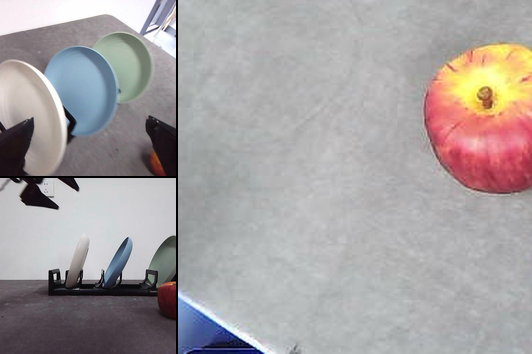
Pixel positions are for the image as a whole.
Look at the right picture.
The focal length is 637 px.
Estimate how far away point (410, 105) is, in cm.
38.2
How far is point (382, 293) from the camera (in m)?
0.343
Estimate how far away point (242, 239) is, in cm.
37.9
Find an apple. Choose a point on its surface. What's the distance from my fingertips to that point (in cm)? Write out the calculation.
Where the fingertips would meet: pixel (328, 239), depth: about 13.4 cm
Apple: pixel (497, 116), depth: about 29.8 cm
Forward = object depth - fingertip depth = 29.8 - 13.4 = 16.4 cm
Right of the fingertips: about 7.8 cm
Down from the fingertips: about -2.6 cm
Total distance = sqrt(forward^2 + right^2 + down^2) = sqrt(16.4^2 + 7.8^2 + (-2.6)^2) = 18.3 cm
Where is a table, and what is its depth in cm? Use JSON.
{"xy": [219, 62], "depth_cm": 43.4}
